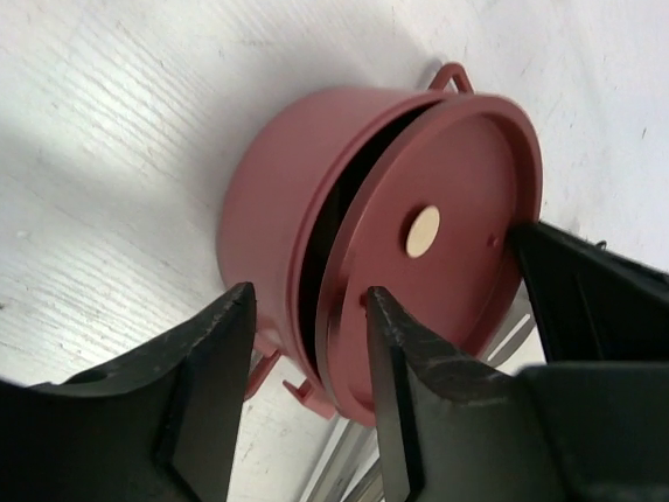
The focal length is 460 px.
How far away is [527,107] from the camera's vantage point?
0.320 m

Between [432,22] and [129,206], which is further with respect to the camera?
[432,22]

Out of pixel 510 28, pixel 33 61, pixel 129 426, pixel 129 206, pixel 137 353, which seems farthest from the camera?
pixel 510 28

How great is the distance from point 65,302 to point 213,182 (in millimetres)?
76

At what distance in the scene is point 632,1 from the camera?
14.19 inches

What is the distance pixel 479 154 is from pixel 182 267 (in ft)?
0.452

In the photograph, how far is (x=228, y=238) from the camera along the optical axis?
0.640 feet

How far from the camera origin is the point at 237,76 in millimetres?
192

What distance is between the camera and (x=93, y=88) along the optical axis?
6.37 inches

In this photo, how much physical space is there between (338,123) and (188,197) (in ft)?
0.245

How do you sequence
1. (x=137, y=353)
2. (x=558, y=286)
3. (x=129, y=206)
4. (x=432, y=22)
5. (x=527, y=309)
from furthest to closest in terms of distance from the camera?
(x=527, y=309) → (x=432, y=22) → (x=558, y=286) → (x=129, y=206) → (x=137, y=353)

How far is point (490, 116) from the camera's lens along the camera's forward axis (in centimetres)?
17.9

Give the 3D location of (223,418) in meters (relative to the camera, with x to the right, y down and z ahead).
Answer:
(-0.027, 0.041, 0.112)

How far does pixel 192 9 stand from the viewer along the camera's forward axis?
0.173 m

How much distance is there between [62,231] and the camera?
17.0 cm

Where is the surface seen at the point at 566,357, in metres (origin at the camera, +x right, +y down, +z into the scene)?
(0.116, 0.053, 0.230)

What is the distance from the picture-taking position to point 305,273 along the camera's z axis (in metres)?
0.157

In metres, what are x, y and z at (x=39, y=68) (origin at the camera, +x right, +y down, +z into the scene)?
(-0.100, -0.062, 0.150)

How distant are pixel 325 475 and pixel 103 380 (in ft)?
0.873

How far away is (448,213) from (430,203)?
14mm

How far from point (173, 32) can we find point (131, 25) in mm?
15

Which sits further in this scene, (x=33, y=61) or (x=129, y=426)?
(x=33, y=61)

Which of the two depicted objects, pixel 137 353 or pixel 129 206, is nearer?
pixel 137 353
